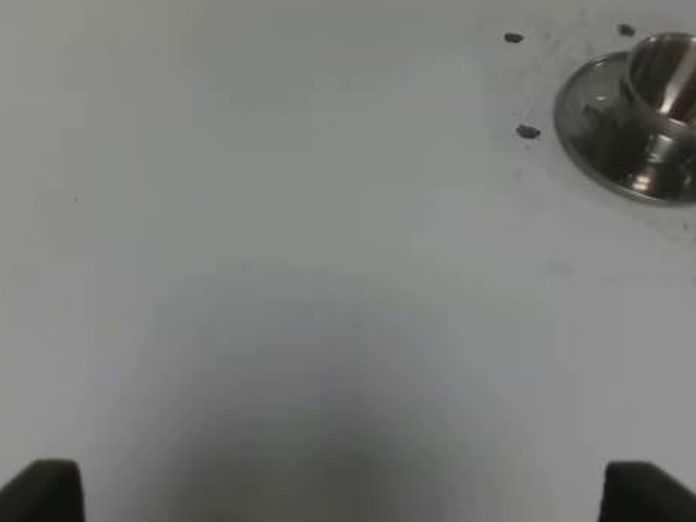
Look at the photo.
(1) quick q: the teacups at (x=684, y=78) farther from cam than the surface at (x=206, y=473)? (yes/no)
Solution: Yes
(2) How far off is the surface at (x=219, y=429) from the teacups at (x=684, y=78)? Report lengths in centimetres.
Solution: roughly 26.3 centimetres
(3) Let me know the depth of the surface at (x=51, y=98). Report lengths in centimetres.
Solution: It's 41.9 centimetres away.
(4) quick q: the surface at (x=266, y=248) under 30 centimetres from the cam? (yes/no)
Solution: No
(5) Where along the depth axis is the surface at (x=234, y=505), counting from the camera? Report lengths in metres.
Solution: About 0.331 metres from the camera.
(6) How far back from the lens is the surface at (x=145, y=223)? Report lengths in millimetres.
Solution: It's roughly 389 millimetres from the lens.
